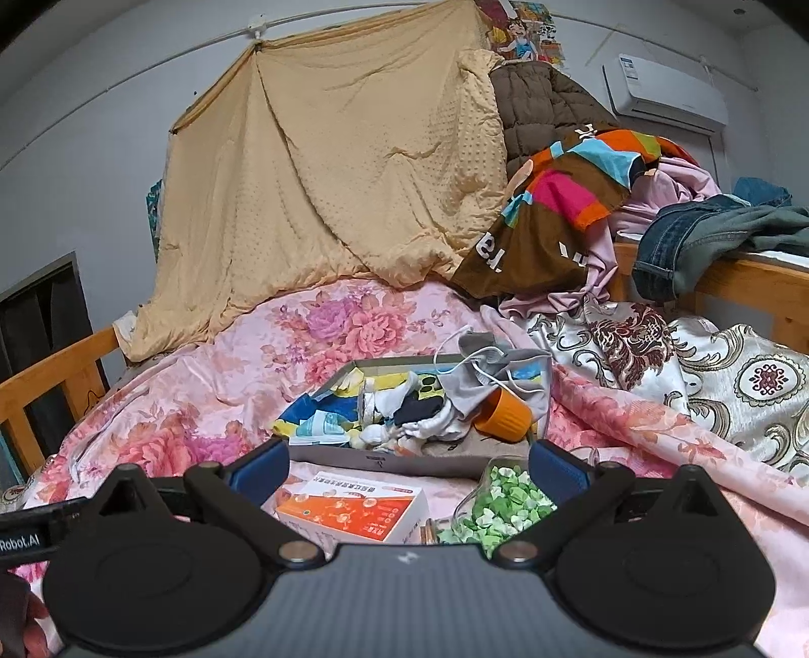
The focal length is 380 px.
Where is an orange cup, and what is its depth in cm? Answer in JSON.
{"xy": [502, 417], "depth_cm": 32.8}
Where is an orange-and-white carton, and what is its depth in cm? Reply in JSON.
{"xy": [353, 513], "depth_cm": 29.9}
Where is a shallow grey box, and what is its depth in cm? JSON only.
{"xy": [404, 461], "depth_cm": 37.4}
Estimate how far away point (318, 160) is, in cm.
101.9
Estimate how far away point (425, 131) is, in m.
1.017
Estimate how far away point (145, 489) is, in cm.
6.5
